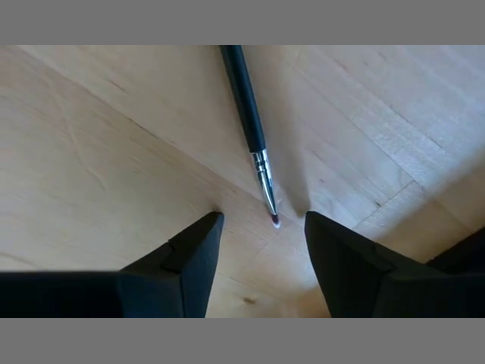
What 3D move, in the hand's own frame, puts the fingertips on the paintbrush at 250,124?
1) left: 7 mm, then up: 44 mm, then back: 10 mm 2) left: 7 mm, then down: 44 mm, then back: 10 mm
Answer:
1
